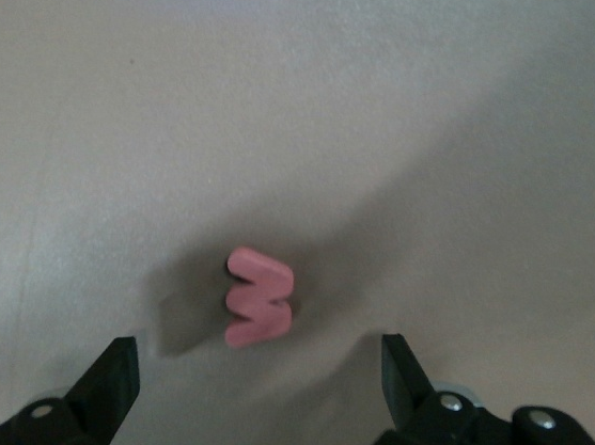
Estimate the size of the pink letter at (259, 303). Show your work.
Physical size ≈ 3.3 cm
Edges: (258, 341), (261, 253)
Size in the image = √((261 − 258)² + (341 − 253)²) = 88 px
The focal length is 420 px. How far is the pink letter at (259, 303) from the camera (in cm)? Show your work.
Distance from the camera = focal length × physical size ÷ size in the image = 420 × 3.3 ÷ 88 = 15.8 cm
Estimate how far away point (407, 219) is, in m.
0.152
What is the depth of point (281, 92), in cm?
14.7
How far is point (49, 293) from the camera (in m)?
0.161
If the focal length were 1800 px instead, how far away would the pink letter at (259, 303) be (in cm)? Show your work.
Distance from the camera = focal length × physical size ÷ size in the image = 1800 × 3.3 ÷ 88 = 67.5 cm
